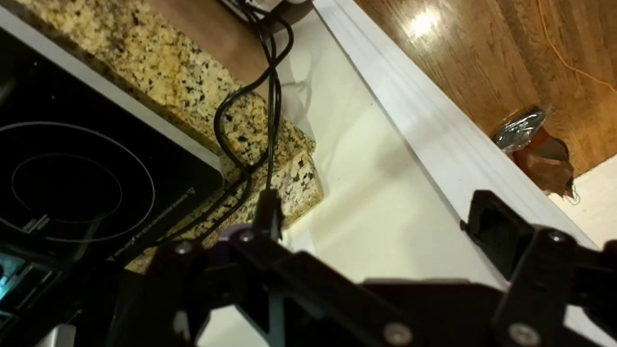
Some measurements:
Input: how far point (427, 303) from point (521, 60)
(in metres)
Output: ~1.97 m
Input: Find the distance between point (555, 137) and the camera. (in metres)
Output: ~2.09 m
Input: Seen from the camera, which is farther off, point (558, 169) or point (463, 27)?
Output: point (558, 169)
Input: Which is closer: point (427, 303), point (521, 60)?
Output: point (427, 303)
